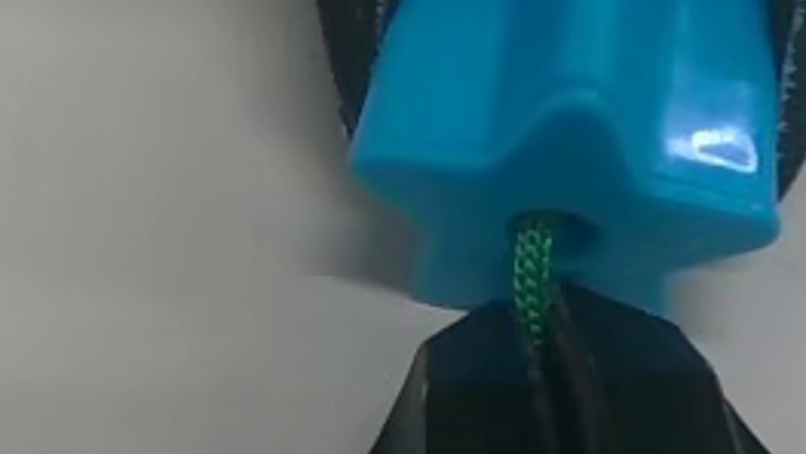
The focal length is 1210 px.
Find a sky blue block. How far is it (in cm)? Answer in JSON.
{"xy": [577, 105], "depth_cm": 8.6}
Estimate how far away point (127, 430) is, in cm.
9.9
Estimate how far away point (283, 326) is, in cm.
10.5
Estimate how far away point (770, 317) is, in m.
0.106
